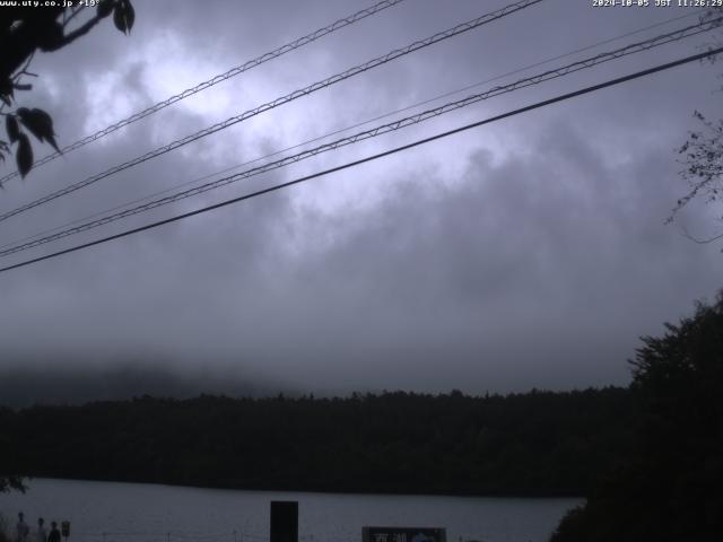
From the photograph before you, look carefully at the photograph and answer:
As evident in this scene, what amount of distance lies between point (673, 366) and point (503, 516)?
5920cm

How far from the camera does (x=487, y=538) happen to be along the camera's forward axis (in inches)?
2243

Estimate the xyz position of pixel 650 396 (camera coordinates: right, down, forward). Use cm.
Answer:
(777, 339, 2330)

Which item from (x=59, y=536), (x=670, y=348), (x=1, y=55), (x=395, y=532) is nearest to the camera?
(x=1, y=55)

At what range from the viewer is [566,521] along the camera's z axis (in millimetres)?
29297

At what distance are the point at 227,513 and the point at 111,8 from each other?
252 ft

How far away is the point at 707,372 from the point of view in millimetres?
21297

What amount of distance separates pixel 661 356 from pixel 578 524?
6.16 meters

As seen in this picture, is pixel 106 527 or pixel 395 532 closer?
pixel 395 532

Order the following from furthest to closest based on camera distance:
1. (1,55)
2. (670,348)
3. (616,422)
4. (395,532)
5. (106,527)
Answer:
(616,422)
(106,527)
(670,348)
(395,532)
(1,55)

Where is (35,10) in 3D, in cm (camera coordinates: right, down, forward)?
(-144, -115, 384)

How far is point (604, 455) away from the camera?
2687 inches

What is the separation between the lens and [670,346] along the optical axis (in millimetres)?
24031

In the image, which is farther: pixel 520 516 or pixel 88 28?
pixel 520 516

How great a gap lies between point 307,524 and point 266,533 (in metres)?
7.14

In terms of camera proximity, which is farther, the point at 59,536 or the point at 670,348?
the point at 59,536

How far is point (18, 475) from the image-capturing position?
3762 centimetres

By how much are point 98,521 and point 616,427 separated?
41.9 meters

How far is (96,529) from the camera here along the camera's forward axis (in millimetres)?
61094

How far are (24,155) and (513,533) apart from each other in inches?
2527

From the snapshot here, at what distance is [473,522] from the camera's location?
232 ft

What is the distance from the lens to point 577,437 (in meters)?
78.6

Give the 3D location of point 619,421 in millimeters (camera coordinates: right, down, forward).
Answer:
(21286, 12436, 71375)
